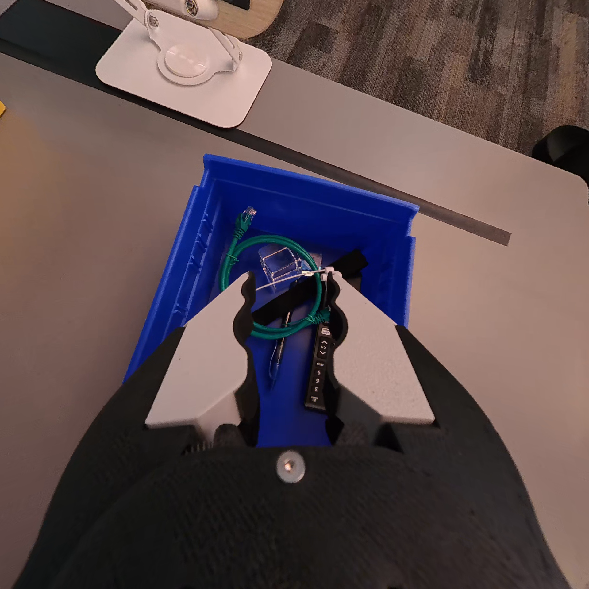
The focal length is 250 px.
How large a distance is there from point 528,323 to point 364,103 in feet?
1.34

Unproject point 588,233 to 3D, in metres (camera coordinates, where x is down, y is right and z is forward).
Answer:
(-0.094, 0.456, 0.382)

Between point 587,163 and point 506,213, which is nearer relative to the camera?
point 506,213

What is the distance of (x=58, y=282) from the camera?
28.7 cm

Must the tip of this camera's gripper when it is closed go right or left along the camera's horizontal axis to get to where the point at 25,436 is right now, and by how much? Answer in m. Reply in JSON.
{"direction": "left", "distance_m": 0.270}

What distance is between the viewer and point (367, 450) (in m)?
0.05

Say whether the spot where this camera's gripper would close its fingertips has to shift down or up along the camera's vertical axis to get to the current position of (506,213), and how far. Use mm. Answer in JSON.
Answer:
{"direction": "up", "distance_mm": 111}

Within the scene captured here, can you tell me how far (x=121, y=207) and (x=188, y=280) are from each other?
0.18 meters

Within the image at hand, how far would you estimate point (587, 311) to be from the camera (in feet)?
1.15

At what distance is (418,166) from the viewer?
1.247ft

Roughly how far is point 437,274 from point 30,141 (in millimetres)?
572

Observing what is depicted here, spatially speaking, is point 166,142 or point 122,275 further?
point 166,142

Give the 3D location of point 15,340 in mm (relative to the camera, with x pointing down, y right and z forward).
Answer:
(50, -303, 269)

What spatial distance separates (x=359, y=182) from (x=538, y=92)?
2.07 m

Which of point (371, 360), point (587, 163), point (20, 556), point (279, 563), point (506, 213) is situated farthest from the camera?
point (587, 163)

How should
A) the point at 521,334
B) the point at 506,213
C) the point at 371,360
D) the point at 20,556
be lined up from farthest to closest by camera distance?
the point at 506,213
the point at 521,334
the point at 20,556
the point at 371,360

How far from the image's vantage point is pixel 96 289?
29.0cm

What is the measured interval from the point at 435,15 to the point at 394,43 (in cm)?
42.3

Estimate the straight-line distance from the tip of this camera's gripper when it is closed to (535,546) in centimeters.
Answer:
13.1

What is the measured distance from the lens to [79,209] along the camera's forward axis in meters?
0.31

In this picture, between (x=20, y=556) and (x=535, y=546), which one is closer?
(x=535, y=546)

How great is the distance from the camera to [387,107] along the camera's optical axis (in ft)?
1.32

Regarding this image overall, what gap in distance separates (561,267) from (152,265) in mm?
569

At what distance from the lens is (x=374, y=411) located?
0.211 feet

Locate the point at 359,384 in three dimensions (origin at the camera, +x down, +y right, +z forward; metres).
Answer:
(0.026, 0.019, 0.071)

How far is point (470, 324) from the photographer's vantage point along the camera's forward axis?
328 mm

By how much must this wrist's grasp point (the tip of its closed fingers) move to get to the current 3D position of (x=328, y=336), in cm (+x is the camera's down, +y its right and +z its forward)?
(6.1, 4.0, 12.7)
